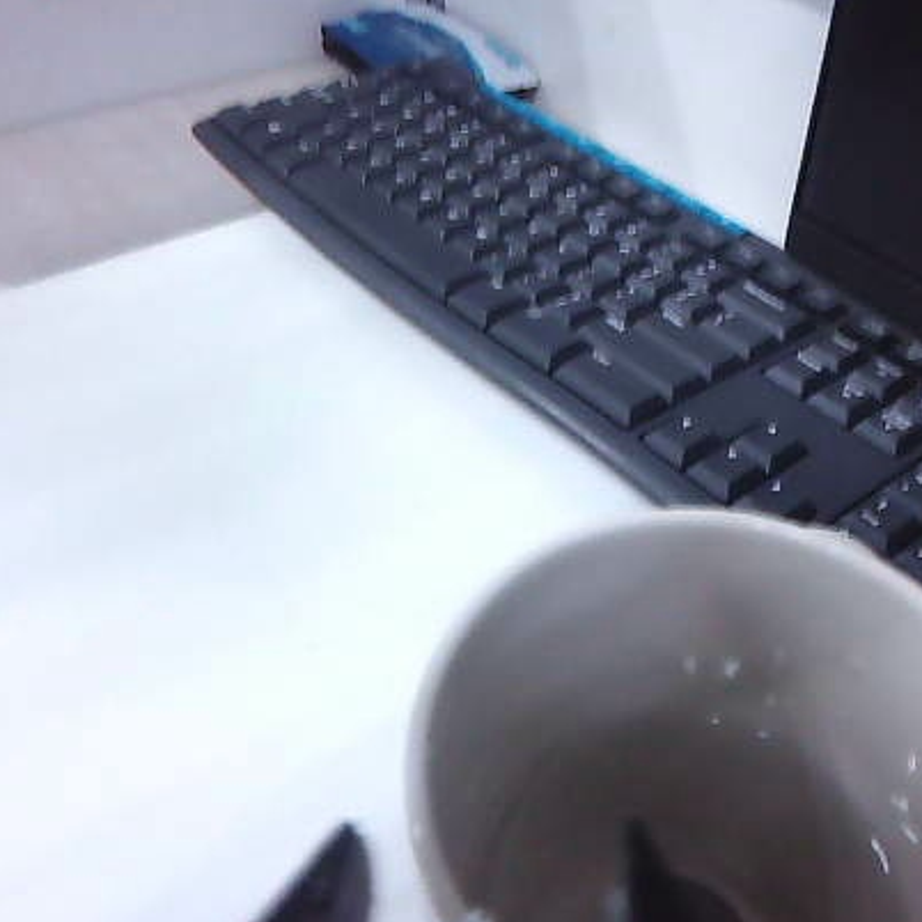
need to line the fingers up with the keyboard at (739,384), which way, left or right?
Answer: Right.
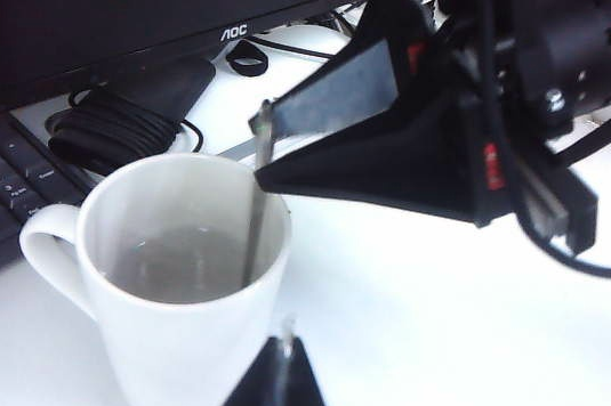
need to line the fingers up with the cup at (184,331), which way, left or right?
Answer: Left.
